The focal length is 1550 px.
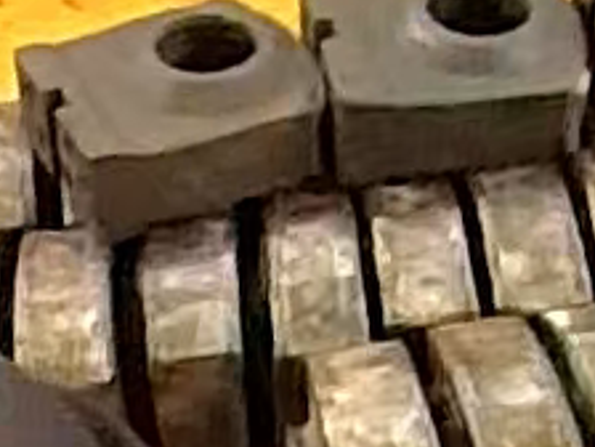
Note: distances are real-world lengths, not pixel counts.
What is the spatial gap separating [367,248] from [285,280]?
63mm

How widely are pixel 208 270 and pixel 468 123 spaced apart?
0.663 feet

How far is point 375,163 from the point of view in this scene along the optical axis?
106.6 centimetres

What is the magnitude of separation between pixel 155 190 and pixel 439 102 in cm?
20.0

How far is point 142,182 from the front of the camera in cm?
104.1

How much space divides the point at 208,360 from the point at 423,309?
14.0cm

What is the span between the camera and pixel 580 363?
91.4 cm

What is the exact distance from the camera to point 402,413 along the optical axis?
34.61 inches

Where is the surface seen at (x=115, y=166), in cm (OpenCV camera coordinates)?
(-12.0, -3.8, 103.3)

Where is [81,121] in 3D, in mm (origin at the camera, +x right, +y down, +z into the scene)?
(-145, -69, 1053)

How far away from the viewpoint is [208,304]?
3.333 feet

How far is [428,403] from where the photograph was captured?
0.917 metres

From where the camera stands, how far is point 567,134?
1056 millimetres

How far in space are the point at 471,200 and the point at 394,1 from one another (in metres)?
0.151

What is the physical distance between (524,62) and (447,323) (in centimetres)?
20.3

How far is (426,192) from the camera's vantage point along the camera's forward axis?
1.058 meters

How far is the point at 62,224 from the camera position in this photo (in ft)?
3.551

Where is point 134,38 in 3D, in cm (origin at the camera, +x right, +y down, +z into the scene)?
(-11.5, -13.0, 110.6)
